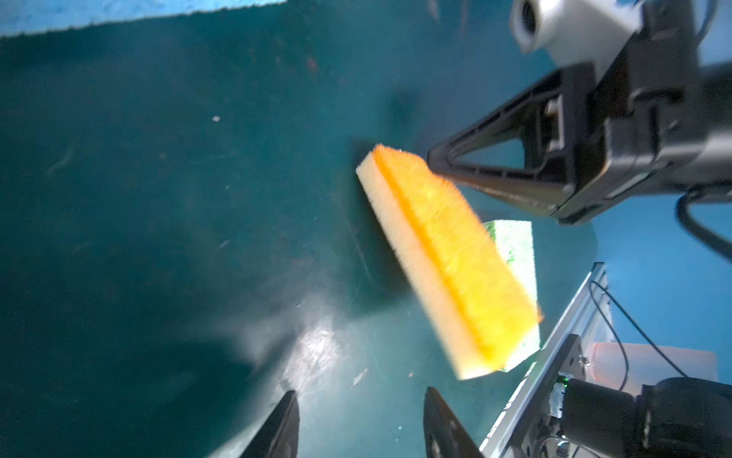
What move do the gripper fingers need, in their own frame, to reach the orange sponge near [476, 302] in centimetres? Use signs: + is left and up and forward.
-6, +1, +4
